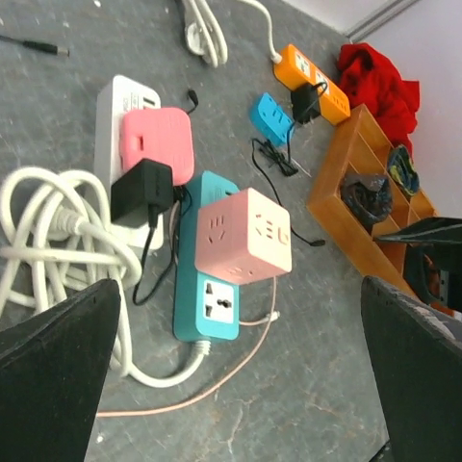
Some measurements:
If the image were rotated 180 degrees, which side of the teal power strip located at (207, 295) would the white power strip located at (124, 95) be on, right or left? Answer: right
Which side of the black plug located at (141, 194), right or left, should a spoon go if it must sit between the black plug located at (141, 194) and the pink cube adapter located at (243, 223) in the picture? Answer: right
A card covers exactly one half of the image, right or left. Which half must it be if the white power strip located at (124, 95) is hidden? Answer: left
In top-left-origin pixel coordinates, is the y of the white power strip located at (124, 95) minus the y of the black plug located at (141, 194) positive or negative? Answer: negative
Would the white power strip located at (124, 95) have a bigger row number than the black plug located at (141, 194) in an image array where row 0 is the top? Answer: no
